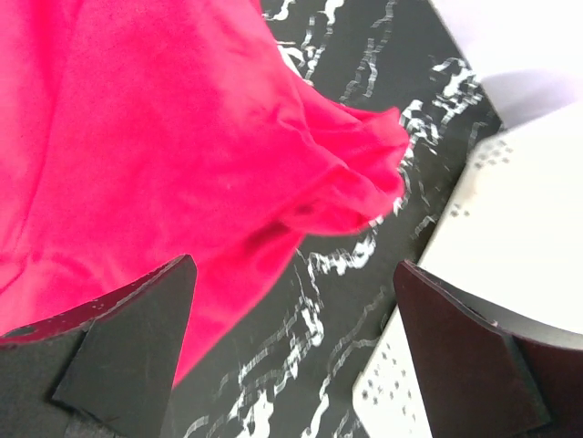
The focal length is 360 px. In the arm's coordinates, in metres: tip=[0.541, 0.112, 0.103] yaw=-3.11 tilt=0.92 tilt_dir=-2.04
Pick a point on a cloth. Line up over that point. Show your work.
Cloth: pixel (162, 136)
Spot straight below the gripper: (229, 246)
Gap right in the picture ≈ -0.033 m
Gap up in the picture ≈ 0.062 m
Picture right, in the arm's axes = (cos(yaw), sin(yaw)) = (cos(-3.11), sin(-3.11)) = (-1.000, -0.032)
Picture up, in the arm's axes = (-sin(yaw), cos(yaw)) = (0.032, -1.000)
Move = gap right · picture right + gap up · picture up = -0.033 · (-1.000, -0.032) + 0.062 · (0.032, -1.000) = (0.035, -0.061) m
Goal = tip + move = (0.541, 0.112) + (0.035, -0.061) = (0.576, 0.051) m
Length of the move = √(0.035² + (-0.061)²) = 0.070 m
Lined up already (within 0.02 m)? 0.070 ≥ 0.02, so no
